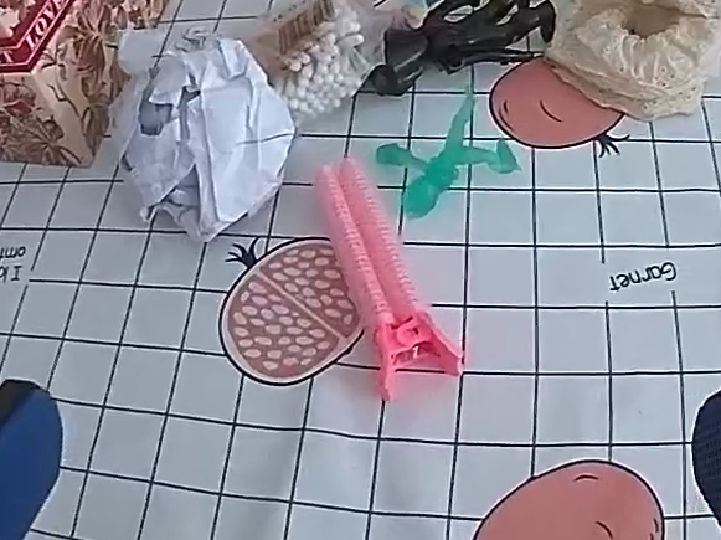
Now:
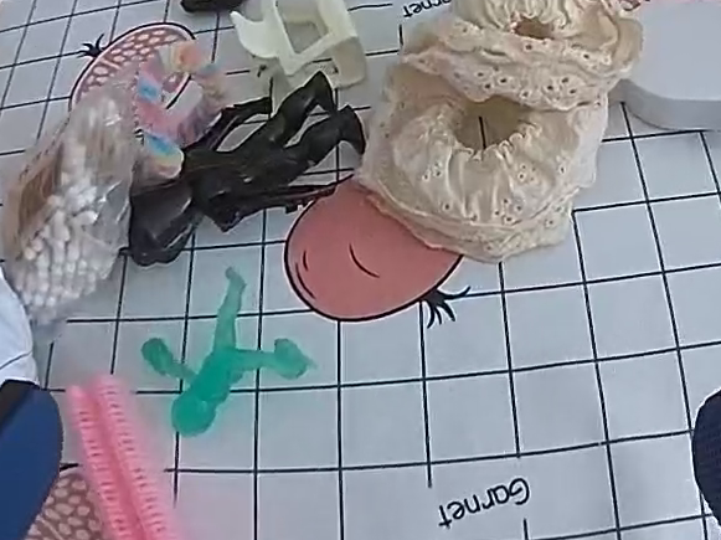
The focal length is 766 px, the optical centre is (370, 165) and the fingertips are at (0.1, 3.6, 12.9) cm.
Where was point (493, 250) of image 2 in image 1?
[648, 109]
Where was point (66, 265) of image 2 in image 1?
[327, 76]
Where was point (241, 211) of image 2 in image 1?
[464, 61]
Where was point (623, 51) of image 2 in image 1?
out of view
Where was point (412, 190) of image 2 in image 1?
[595, 58]
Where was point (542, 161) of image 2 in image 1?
[688, 48]
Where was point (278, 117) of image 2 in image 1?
[491, 4]
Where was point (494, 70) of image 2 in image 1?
out of view
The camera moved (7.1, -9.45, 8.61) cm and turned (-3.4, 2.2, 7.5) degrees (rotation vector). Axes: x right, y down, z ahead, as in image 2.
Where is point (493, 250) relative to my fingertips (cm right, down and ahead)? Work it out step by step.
In image 1: (648, 109)
Lens distortion: small
Corrected for the turn = (648, 109) rotated by (3.4, -2.2, -7.5) degrees = (605, 30)
Parallax in y = 30 - 250 = -220 px
Pixels from centre = 30 - 165 = -135 px
Depth = (focal length * move down - pixels from centre * move ahead) / parallax = (766 * (-9.45) - (-135) * 8.61) / (-220) = (-7238.7 - (-1162.35)) / (-220) = -6076.35 / (-220) = 27.6 cm
Right of the camera = (x - centre x) * depth / focal length = (493 - 370) * 27.6 / 766 = 4.4 cm
Down from the camera = (y - centre y) * depth / focal length = (250 - 165) * 27.6 / 766 = 3.1 cm
Offset = (right, down, depth) - fingertips = (4.4, 3.1, 27.6) - (0.1, 3.6, 12.9) = (4.3, -0.5, 14.7) cm
Between the fingers? no
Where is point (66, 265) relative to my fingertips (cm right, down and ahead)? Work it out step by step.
In image 1: (327, 76)
Lens distortion: noticeable, but triangulation still works here
Corrected for the turn = (327, 76) rotated by (3.4, -2.2, -7.5) degrees = (283, 38)
Parallax in y = 38 - 265 = -227 px
Pixels from centre = 38 - 165 = -127 px
Depth = (focal length * move down - pixels from centre * move ahead) / parallax = (766 * (-9.45) - (-127) * 8.61) / (-227) = (-7238.7 - (-1093.47)) / (-227) = -6145.23 / (-227) = 27.1 cm
Right of the camera ≈ -11.5 cm
Down from the camera ≈ 3.7 cm
Offset = (right, down, depth) - fingertips = (-11.5, 3.7, 27.1) - (0.1, 3.6, 12.9) = (-11.6, 0.1, 14.2) cm
Between the fingers? no
